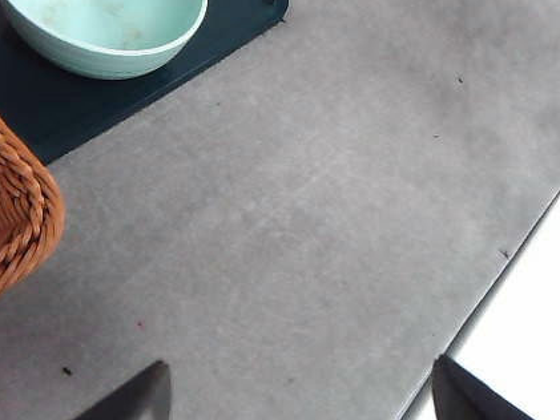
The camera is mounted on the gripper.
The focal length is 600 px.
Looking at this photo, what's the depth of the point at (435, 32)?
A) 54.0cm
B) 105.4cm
A
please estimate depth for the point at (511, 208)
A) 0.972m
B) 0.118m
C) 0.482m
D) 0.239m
C
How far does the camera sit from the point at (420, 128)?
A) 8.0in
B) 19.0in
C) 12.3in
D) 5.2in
B
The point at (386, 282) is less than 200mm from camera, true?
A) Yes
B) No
B
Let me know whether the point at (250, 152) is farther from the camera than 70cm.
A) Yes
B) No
B
